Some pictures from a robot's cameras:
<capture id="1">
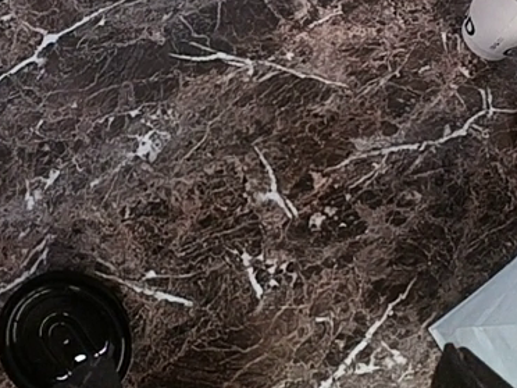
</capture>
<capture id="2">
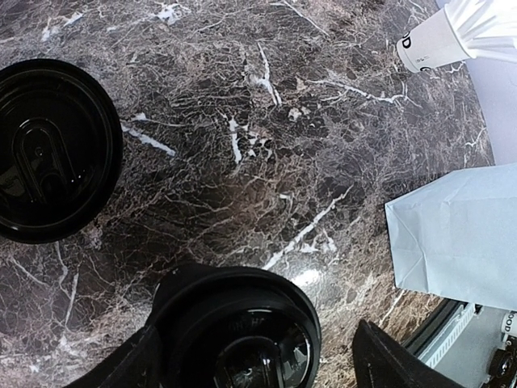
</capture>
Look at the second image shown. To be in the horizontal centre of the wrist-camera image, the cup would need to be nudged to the left.
